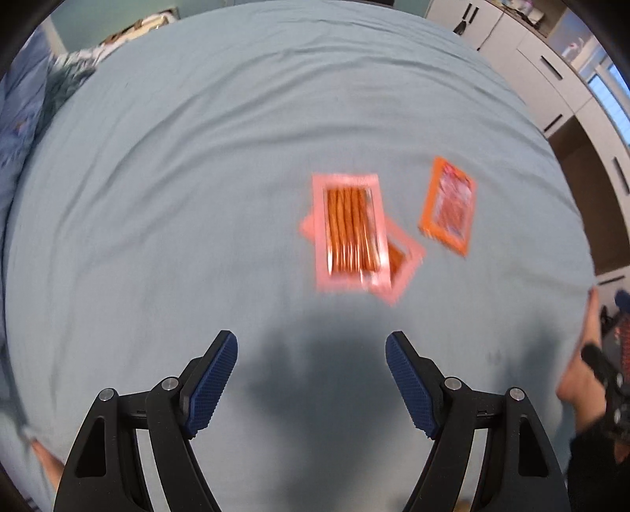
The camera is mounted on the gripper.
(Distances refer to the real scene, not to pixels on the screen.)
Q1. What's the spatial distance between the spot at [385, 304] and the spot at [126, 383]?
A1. 26.5 centimetres.

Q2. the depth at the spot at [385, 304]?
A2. 20.5 centimetres.

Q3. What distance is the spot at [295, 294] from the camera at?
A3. 20.1 centimetres.

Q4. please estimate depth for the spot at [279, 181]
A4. 22.1 centimetres.

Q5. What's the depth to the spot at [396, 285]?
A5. 20.7 centimetres.

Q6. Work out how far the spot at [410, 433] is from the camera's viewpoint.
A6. 18.1 centimetres.

